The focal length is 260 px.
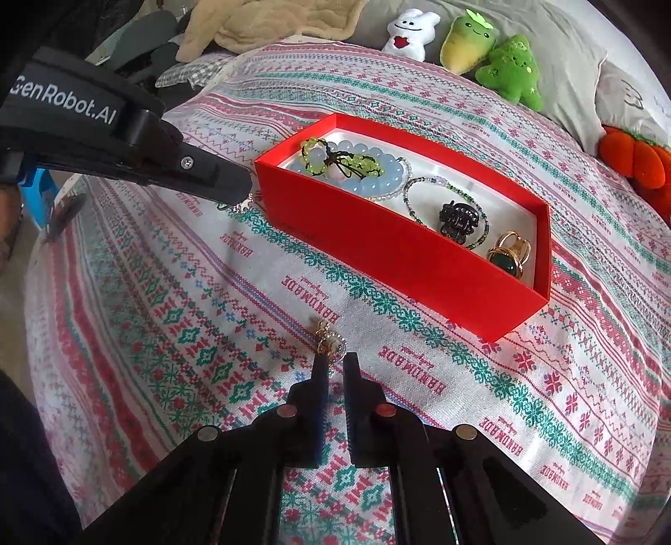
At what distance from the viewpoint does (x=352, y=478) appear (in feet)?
0.329

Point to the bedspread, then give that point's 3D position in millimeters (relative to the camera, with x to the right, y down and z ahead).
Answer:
[146, 293], at (-130, -1, 143)

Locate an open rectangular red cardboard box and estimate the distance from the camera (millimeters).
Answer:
[402, 251], 124 millimeters

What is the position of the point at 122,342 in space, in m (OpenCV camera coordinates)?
(-0.136, 0.030, 0.120)

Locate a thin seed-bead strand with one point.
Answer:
(421, 180)

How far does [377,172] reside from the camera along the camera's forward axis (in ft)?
0.476

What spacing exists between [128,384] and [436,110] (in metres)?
0.421

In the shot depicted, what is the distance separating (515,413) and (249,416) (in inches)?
5.70

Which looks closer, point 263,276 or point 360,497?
point 360,497

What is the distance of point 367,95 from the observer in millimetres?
287

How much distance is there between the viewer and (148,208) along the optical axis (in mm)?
180

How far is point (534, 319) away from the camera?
0.143 meters

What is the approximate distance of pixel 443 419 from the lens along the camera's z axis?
0.372ft

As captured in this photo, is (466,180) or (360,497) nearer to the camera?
(360,497)

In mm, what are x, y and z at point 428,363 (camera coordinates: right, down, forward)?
(47, 36, 125)

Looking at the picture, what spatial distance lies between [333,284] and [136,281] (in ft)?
0.471

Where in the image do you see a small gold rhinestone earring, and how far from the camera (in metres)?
(329, 342), 0.136 metres

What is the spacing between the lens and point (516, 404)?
0.365 ft

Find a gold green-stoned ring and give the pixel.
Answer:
(509,251)

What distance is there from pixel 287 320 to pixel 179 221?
123mm

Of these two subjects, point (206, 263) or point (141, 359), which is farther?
point (206, 263)

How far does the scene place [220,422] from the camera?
0.107 m
